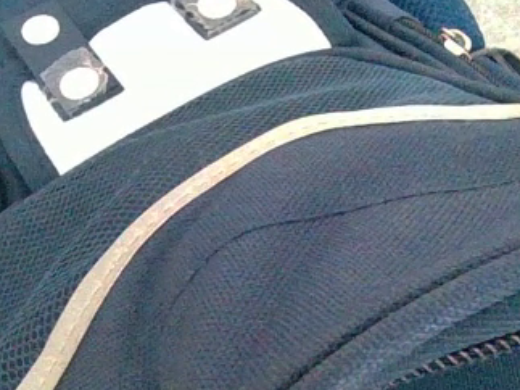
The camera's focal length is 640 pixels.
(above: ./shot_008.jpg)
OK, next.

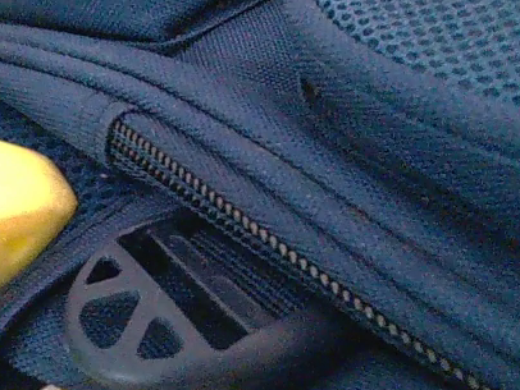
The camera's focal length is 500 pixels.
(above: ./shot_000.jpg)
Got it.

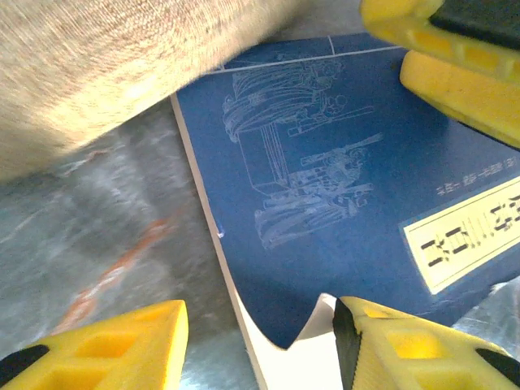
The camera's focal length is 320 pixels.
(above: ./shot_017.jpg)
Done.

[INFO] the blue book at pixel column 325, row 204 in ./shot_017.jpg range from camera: 12 cm
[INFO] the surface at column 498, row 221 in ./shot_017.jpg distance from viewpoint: 15 cm
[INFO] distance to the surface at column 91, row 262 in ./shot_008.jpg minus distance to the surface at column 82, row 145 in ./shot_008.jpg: -7 cm
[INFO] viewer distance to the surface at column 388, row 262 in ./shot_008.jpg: 10 cm
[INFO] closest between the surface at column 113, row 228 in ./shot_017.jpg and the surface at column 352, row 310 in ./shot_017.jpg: The surface at column 352, row 310 in ./shot_017.jpg
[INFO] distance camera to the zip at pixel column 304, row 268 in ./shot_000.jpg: 7 cm
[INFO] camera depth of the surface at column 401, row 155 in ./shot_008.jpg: 12 cm
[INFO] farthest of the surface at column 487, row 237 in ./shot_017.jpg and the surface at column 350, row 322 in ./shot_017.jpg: The surface at column 487, row 237 in ./shot_017.jpg
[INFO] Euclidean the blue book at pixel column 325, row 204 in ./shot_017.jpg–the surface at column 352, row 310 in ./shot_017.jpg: 5 cm
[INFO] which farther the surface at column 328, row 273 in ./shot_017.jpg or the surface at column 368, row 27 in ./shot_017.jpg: The surface at column 328, row 273 in ./shot_017.jpg
